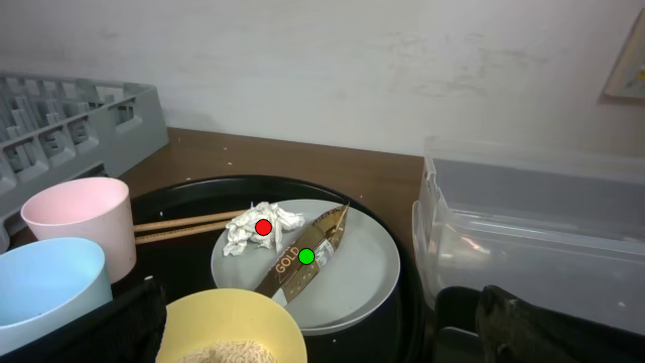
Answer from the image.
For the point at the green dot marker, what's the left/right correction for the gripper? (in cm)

left by 1.4

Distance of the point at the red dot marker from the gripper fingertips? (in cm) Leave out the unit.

29.3

